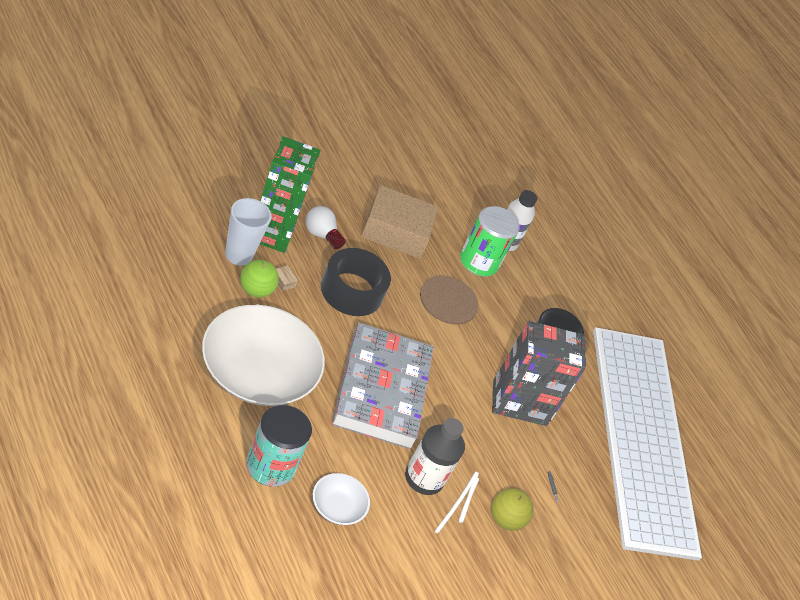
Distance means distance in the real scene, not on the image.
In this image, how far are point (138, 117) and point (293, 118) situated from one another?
0.949 ft

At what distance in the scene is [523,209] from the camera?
2268 millimetres

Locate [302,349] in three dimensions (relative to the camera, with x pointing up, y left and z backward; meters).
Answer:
(-0.078, 0.153, -2.028)

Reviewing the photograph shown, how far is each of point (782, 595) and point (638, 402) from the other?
1.253 ft

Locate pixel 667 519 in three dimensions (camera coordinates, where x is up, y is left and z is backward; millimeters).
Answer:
(-345, -421, -2029)

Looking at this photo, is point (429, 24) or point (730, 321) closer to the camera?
point (730, 321)

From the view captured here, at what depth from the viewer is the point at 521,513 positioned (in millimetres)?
1910

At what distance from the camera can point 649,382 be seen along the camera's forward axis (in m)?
2.207

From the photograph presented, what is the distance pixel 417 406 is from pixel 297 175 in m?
0.411

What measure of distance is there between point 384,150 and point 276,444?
796 mm

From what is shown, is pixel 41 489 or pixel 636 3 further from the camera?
pixel 636 3

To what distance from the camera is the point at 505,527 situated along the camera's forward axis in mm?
1923

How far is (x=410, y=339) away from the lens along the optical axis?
2.093 metres

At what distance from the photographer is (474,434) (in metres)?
2.046

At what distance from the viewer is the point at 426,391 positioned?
207.4 centimetres

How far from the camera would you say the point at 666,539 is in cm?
200.3

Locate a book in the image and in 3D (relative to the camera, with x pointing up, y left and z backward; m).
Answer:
(383, 386), at (-0.135, 0.026, -2.015)

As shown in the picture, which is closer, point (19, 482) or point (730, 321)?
point (19, 482)
